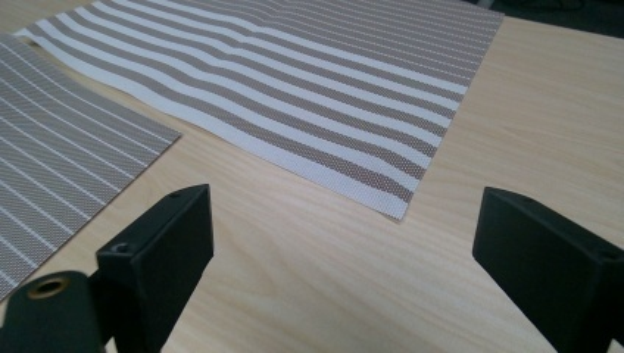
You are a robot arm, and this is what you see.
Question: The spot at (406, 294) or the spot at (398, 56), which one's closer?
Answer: The spot at (406, 294)

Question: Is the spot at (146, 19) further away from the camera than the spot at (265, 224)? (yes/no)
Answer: Yes

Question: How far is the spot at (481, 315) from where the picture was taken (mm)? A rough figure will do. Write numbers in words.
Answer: One hundred sixty-nine millimetres

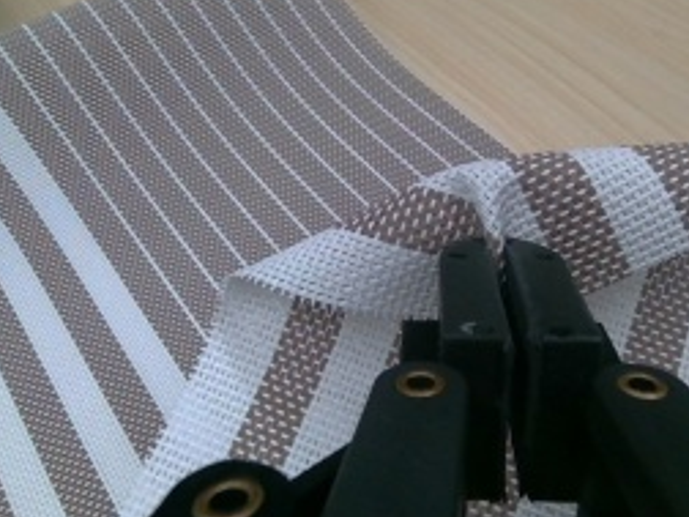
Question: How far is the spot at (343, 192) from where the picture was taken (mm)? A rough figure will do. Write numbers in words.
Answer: Two hundred forty-two millimetres

